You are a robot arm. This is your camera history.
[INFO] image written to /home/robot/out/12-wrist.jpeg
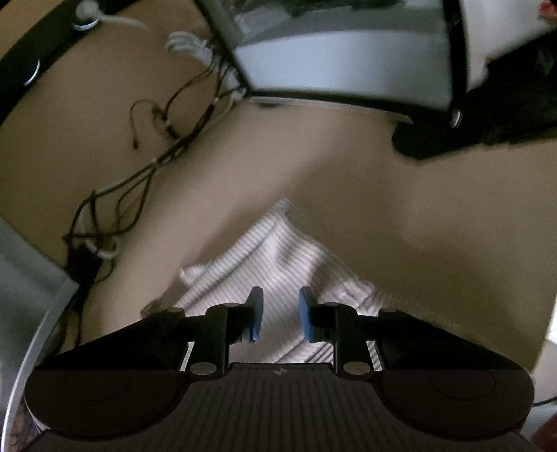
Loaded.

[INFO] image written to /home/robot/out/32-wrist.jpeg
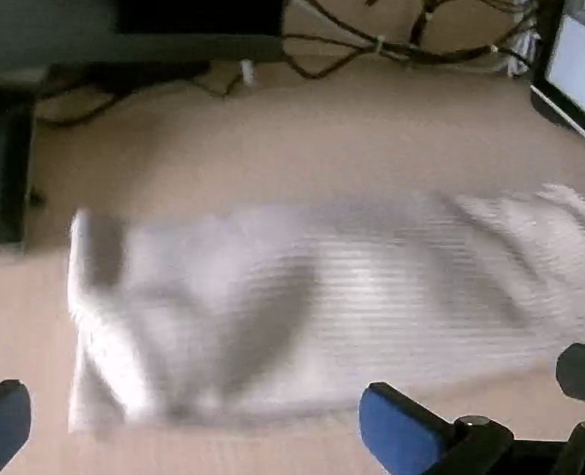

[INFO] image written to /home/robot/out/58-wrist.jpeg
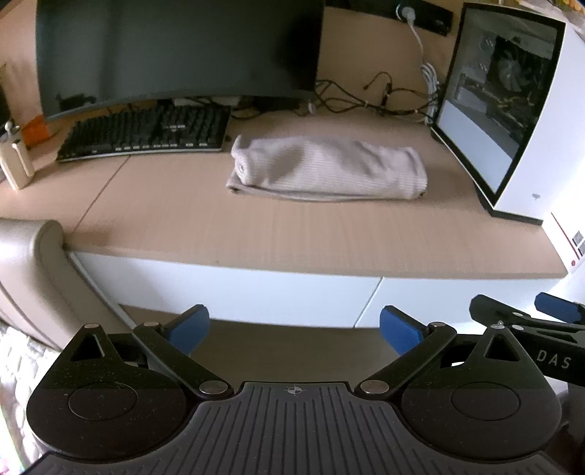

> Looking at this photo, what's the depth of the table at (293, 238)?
335 millimeters
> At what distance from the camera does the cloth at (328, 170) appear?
370 millimeters
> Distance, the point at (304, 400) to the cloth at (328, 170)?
344 millimeters
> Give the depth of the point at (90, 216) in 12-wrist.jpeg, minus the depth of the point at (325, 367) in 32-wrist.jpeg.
98 millimeters
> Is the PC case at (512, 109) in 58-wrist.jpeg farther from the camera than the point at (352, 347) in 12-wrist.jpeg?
yes
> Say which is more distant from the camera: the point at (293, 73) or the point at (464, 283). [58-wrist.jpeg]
the point at (293, 73)
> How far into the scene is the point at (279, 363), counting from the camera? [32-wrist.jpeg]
213 millimeters
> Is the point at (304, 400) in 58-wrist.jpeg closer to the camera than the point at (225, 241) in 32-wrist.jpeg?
yes
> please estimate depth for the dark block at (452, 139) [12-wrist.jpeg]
199 millimeters
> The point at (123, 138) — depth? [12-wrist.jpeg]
347 millimeters
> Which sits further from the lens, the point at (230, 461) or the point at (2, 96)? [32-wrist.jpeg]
the point at (2, 96)
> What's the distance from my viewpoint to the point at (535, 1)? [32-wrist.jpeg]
576 millimeters
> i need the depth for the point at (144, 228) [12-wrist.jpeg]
341 millimeters
